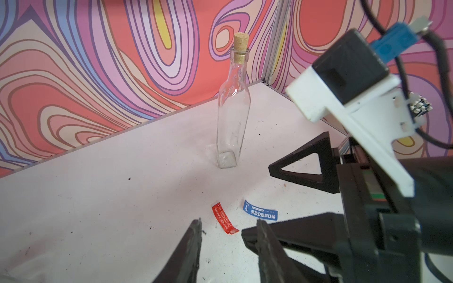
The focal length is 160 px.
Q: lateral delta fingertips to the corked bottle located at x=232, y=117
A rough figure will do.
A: 11 mm right, more or less.
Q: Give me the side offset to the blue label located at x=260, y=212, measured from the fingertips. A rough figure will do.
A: 70 mm right or so.
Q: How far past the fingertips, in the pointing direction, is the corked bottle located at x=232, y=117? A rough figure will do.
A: 224 mm ahead.
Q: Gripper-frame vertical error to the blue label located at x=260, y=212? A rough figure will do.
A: The gripper should go 197 mm down.
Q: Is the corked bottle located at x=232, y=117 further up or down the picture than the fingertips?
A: The corked bottle located at x=232, y=117 is further up in the picture.
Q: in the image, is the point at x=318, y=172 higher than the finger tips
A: Yes.
